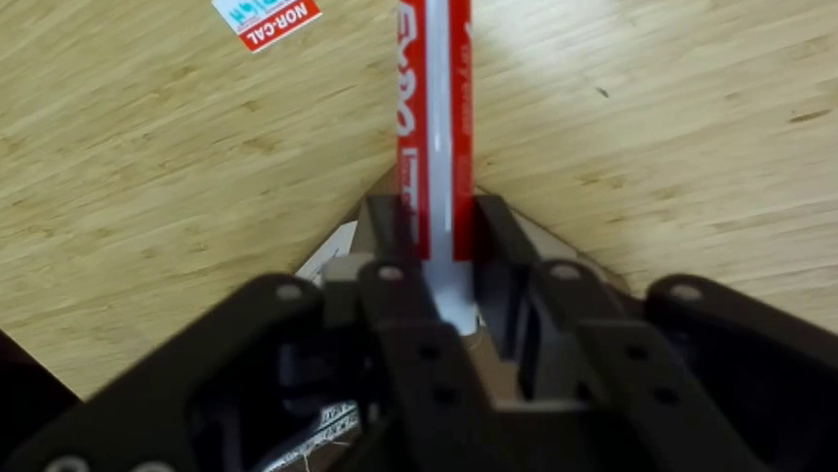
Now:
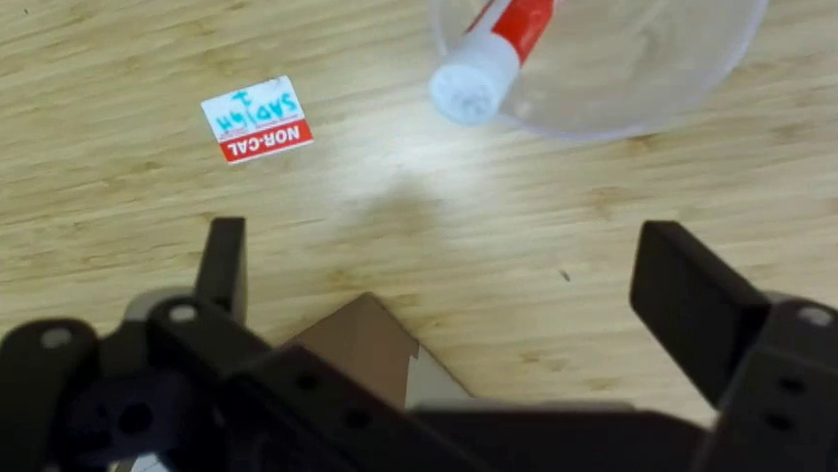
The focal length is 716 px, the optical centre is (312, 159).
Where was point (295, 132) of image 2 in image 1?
[302, 9]
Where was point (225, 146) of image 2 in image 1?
[244, 37]
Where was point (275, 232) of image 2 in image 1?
[313, 107]
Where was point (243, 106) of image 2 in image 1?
out of view
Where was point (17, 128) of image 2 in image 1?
[69, 61]
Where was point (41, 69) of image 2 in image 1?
[70, 4]
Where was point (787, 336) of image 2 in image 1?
on the gripper
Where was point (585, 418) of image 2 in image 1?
on the gripper
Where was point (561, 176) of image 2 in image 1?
out of view
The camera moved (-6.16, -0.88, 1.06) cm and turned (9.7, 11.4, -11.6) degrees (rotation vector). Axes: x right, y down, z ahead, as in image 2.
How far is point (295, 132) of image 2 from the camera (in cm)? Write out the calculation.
In image 1: (302, 9)
Lens distortion: small
With the camera's turn undone = (302, 9) rotated by (-9.7, -11.4, 11.6) degrees = (178, 117)
Shift in x = 178 − 295 = -117 px
Pixels from centre = 178 − 312 = -134 px
Depth = (focal length × move right − pixels from centre × move ahead) / shift = (716 × (-6.16) − (-134) × 1.06) / (-117) = (-4410.56 − (-142.04)) / (-117) = -4268.52 / (-117) = 36.5 cm
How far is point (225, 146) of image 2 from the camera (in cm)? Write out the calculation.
In image 1: (244, 37)
Lens distortion: small
With the camera's turn undone = (244, 37) rotated by (-9.7, -11.4, 11.6) degrees = (113, 131)
Shift in x = 113 − 225 = -112 px
Pixels from centre = 113 − 312 = -199 px
Depth = (focal length × move right − pixels from centre × move ahead) / shift = (716 × (-6.16) − (-199) × 1.06) / (-112) = (-4410.56 − (-210.94)) / (-112) = -4199.62 / (-112) = 37.5 cm
